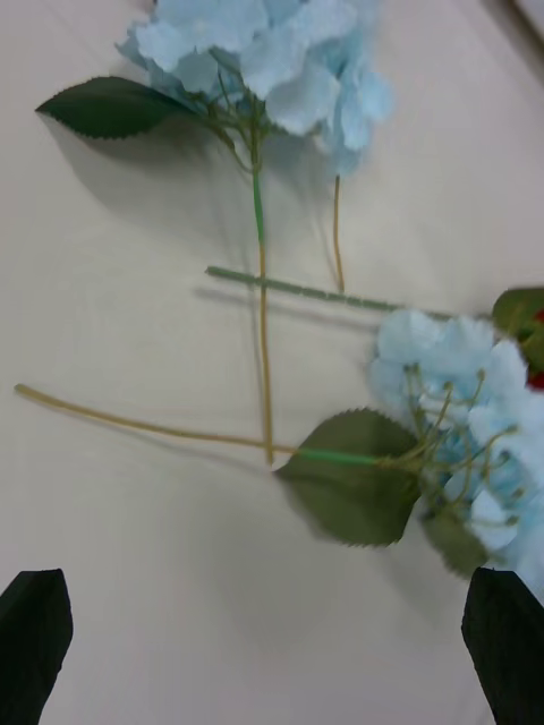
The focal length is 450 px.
> Tell me the distance between the camera and pixel (128,519). Measure in cm. No need to be exact.
23
> how about pixel (236,416), is it farther than 49 centimeters from the camera
No.
> How much farther off is pixel (465,298) than pixel (73,227)? Measure in cm. No need to be exact.
11
> Camera-to-leaf located at (353,487) range? Measure in cm. No need to be exact.
28
> What depth would a depth sensor at the camera report for pixel (93,683)? Measure in cm. No need to be exact.
21
> How far are the leaf located at (353,487) and pixel (93,683) from each other? Measure in cm. No need to be exact.
17
> In the actual world, pixel (236,416) is how far from pixel (465,298)? Measure in cm. No need to be exact.
22
> From the camera's point of view, is pixel (45,196) more than 36 centimeters away?
No.
